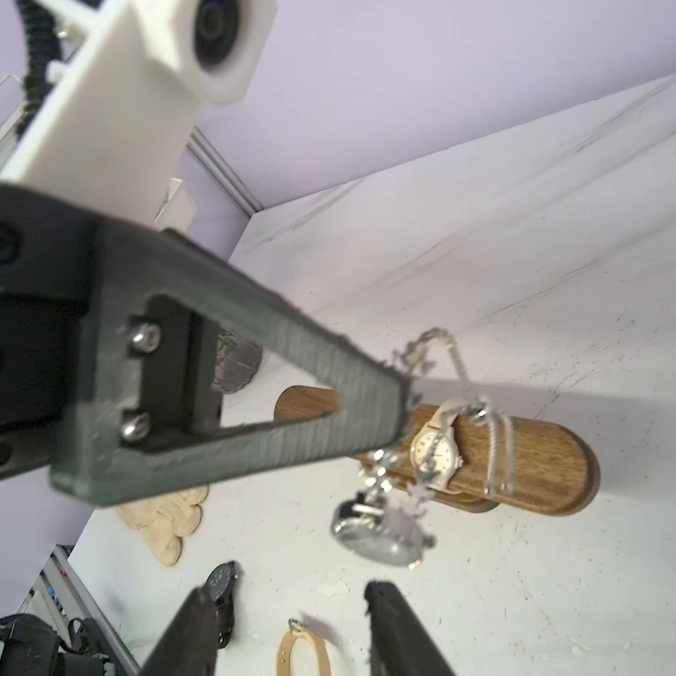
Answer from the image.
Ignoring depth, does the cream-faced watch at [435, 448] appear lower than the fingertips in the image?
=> No
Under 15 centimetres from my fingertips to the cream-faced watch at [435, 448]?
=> No
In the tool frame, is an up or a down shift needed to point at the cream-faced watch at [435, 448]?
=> Down
